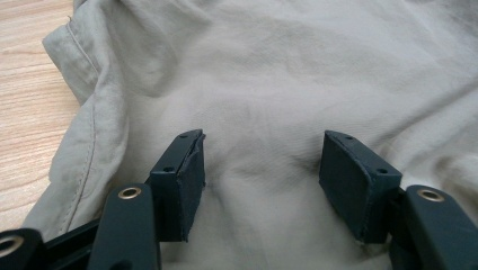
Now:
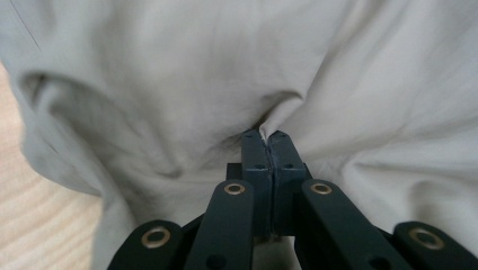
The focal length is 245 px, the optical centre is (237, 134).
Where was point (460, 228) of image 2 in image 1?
out of view
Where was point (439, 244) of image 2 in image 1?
on the gripper
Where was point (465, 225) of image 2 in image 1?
out of view
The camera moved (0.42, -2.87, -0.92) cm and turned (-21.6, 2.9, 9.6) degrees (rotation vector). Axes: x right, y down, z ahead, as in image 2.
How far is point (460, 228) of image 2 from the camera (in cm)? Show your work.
Match in image 1: out of view, so can't triangulate
Depth ≈ 10.7 cm
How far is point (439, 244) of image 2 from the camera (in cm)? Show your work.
Match in image 1: it moves with the camera, so can't triangulate
Depth ≈ 5.3 cm
